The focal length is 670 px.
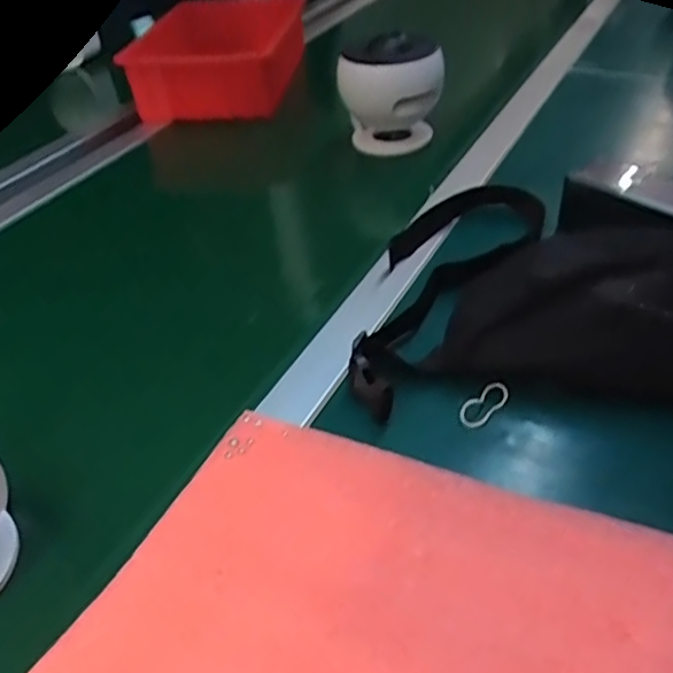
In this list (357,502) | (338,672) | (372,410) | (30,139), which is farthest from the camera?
(30,139)

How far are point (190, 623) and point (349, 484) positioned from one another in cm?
11.3

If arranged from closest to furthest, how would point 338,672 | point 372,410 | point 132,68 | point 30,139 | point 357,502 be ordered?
point 338,672 < point 357,502 < point 372,410 < point 132,68 < point 30,139

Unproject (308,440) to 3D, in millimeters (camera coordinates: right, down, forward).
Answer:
(-18, 65, 419)

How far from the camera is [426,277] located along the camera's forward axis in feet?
1.82

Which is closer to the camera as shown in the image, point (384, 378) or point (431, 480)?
point (431, 480)

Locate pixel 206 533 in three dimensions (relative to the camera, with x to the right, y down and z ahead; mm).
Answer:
(-73, 110, 374)

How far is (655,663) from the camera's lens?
0.31 m

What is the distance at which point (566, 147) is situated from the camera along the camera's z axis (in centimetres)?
87.3

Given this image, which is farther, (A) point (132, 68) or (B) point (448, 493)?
(A) point (132, 68)

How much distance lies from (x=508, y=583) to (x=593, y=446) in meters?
0.13

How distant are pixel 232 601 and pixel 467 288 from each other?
0.29 meters

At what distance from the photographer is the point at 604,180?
648mm

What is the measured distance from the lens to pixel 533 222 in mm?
636

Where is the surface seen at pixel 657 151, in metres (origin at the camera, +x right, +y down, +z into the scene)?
(0.368, -0.213, 0.764)

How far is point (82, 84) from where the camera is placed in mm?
1177

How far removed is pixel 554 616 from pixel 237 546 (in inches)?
6.55

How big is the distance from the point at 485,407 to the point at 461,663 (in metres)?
0.18

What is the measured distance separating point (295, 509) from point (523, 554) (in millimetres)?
125

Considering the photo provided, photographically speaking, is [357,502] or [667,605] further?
[357,502]

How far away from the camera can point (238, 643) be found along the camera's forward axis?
0.32 meters

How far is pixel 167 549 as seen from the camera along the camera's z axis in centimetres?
36.9

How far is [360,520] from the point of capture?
1.205 feet
